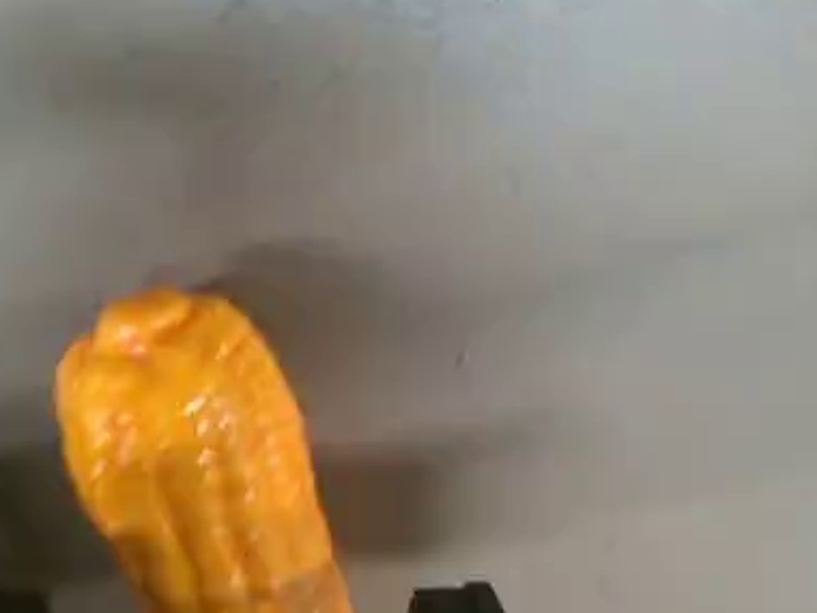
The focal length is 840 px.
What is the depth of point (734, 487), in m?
0.195
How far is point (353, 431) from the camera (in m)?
0.193
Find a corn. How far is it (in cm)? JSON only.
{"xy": [185, 450], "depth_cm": 14.9}
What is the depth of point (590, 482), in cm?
19.6
